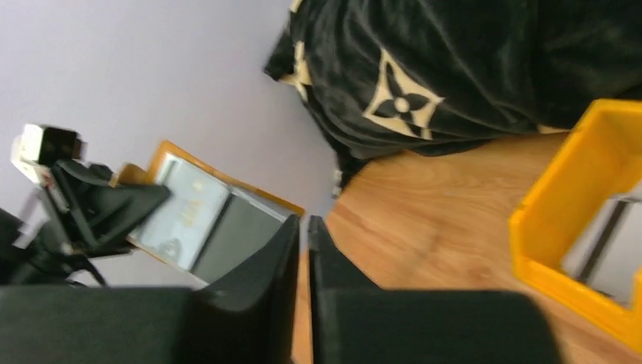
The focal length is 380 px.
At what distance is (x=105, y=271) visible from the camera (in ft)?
2.33

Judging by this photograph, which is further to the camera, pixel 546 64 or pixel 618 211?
pixel 546 64

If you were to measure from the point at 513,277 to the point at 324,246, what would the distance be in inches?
14.59

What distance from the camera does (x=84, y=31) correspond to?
0.63 meters

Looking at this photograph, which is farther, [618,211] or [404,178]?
[404,178]

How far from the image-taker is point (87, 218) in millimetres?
347

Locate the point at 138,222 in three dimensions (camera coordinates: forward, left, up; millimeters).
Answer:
(345, 166, -36)

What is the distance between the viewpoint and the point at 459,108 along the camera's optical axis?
1.474 ft

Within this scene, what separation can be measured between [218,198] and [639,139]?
0.38 meters

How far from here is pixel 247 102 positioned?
2.463 ft

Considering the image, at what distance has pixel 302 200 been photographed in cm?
82.7

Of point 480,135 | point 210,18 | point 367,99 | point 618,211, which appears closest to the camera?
point 618,211

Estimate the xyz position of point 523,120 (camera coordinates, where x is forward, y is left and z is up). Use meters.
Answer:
(0.404, -0.217, 0.066)

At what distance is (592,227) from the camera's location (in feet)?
1.16

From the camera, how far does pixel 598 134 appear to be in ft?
1.13

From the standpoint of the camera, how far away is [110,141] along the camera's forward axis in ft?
2.21

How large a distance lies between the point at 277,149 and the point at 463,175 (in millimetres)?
385

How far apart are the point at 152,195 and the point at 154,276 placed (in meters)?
0.47

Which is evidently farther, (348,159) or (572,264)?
(348,159)

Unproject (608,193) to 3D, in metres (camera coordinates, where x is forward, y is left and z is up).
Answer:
(0.365, -0.279, -0.012)

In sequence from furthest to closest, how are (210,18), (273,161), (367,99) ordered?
(273,161)
(210,18)
(367,99)

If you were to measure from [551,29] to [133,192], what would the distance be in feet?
1.36

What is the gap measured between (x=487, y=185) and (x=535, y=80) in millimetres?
170
